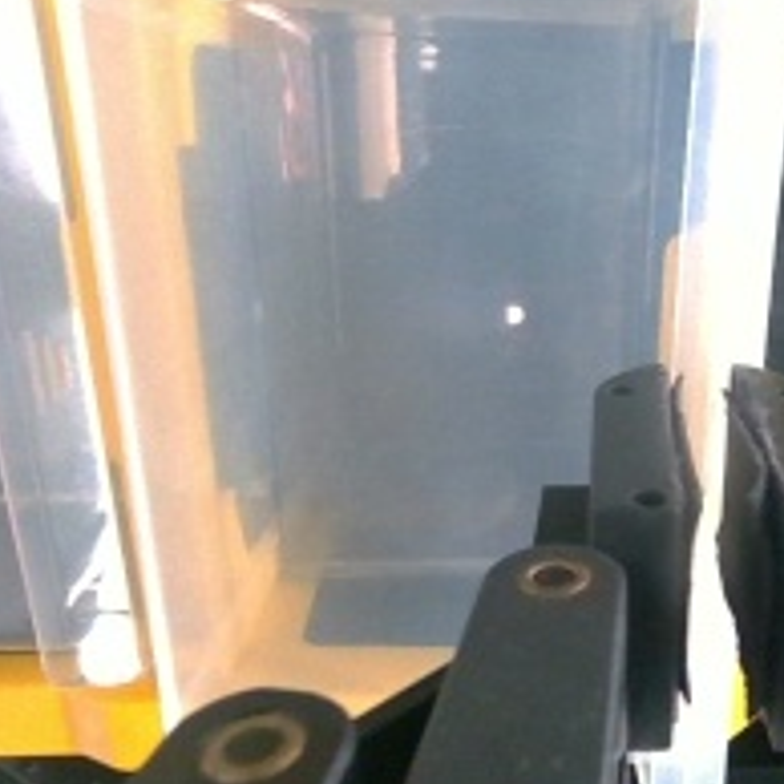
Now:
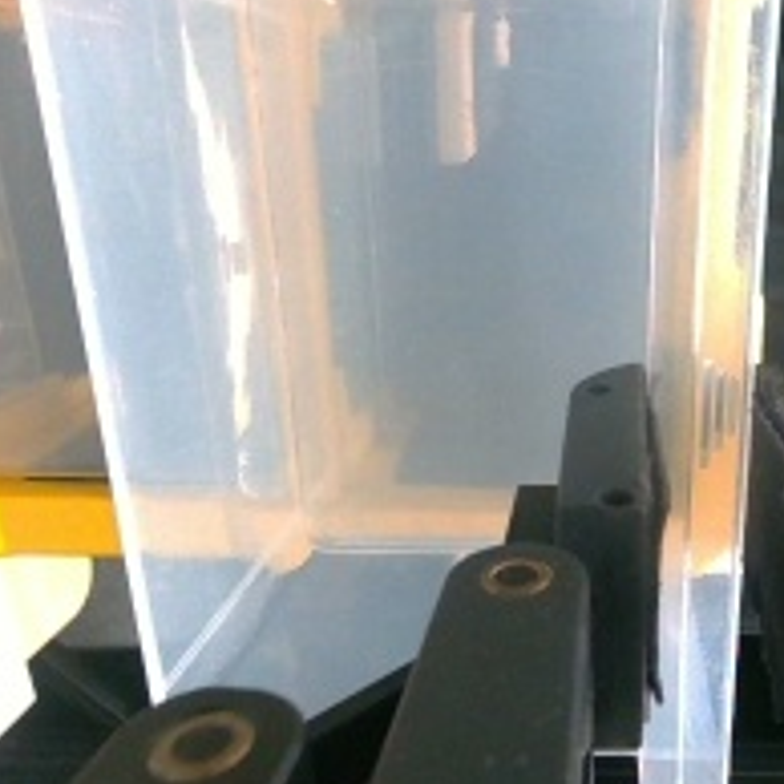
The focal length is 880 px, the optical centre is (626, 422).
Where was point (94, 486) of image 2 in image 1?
out of view
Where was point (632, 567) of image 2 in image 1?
on the gripper
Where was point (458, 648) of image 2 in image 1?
on the gripper
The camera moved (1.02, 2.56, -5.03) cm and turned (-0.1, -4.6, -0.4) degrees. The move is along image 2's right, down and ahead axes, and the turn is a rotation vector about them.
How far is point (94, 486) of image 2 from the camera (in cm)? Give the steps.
Match in image 1: out of view, so can't triangulate
Estimated depth ≈ 21.4 cm
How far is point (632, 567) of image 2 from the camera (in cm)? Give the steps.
Match in image 1: it moves with the camera, so can't triangulate
Estimated depth ≈ 8.1 cm
